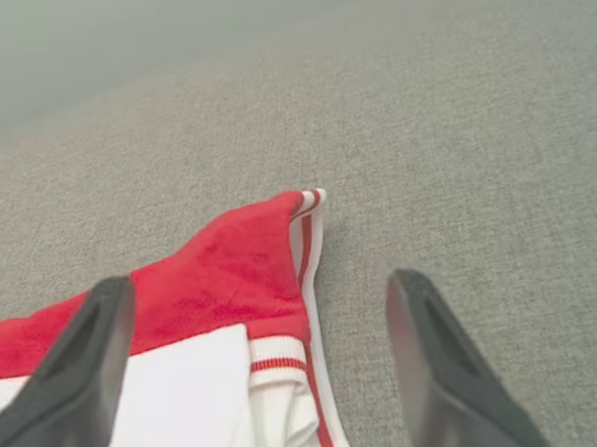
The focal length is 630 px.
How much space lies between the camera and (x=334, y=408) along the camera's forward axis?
19.3 centimetres

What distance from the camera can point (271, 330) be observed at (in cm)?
19.5

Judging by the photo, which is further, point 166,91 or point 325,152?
point 166,91

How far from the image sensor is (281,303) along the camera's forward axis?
20.5 centimetres

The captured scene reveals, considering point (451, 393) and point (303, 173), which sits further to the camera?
point (303, 173)

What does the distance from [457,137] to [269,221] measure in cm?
9.6

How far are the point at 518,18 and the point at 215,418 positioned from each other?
0.788 feet

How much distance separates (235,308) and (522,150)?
0.398ft

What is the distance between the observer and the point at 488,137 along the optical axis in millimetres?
251

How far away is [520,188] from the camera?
0.226 m

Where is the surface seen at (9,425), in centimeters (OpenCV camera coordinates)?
(-3.5, 2.5, 7.3)

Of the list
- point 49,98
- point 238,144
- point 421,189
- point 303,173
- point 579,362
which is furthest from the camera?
point 49,98

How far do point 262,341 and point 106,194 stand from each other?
174 millimetres

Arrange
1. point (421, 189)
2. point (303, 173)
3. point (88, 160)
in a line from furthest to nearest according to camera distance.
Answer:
point (88, 160) > point (303, 173) > point (421, 189)

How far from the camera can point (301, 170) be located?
0.918ft

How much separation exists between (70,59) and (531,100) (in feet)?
2.204

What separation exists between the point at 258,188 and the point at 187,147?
2.81 inches

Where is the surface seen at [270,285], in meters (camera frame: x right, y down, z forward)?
(-0.010, 0.021, 0.209)

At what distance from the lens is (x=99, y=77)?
800 mm

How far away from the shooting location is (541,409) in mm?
172

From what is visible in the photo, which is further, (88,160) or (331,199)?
(88,160)

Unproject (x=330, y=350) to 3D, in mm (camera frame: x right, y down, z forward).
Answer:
(10, 42, 207)

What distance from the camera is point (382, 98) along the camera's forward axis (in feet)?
0.977
